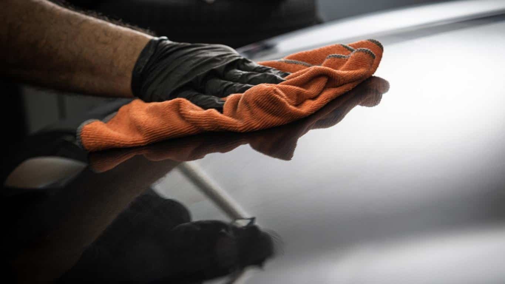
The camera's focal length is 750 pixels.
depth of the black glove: 36.3 inches
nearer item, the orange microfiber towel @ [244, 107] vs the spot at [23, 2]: the orange microfiber towel @ [244, 107]
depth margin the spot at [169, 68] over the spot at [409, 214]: 12.9 inches
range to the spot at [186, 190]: 27.3 inches
